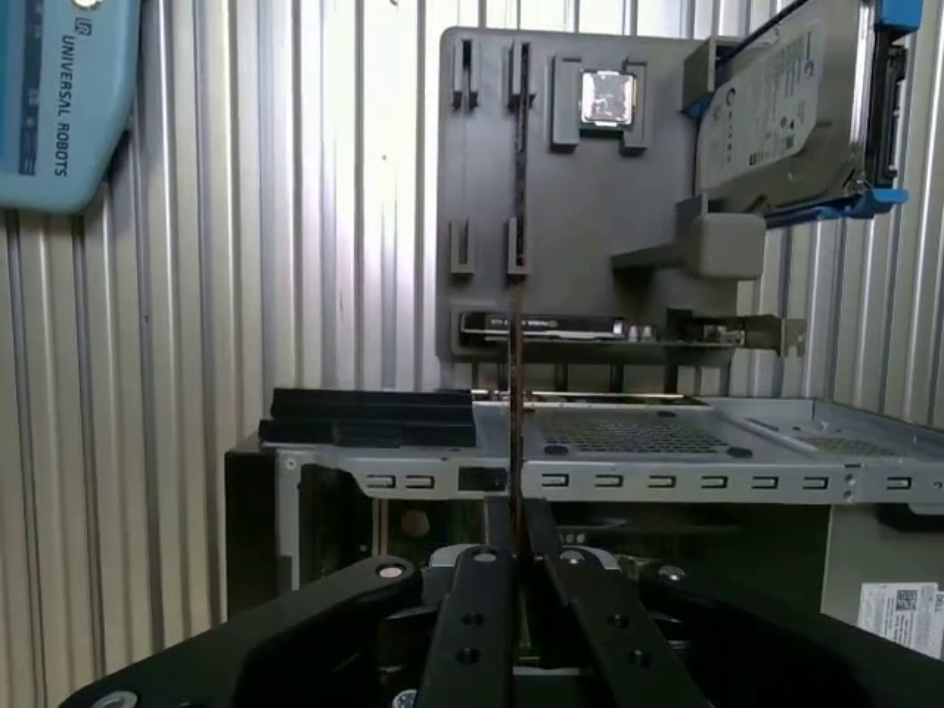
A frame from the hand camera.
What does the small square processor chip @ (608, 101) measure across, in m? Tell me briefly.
0.034 m, roughly.
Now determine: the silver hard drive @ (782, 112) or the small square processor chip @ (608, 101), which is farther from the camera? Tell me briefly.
The small square processor chip, it's more distant.
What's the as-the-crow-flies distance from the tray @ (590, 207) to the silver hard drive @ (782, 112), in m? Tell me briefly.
That's roughly 0.123 m.
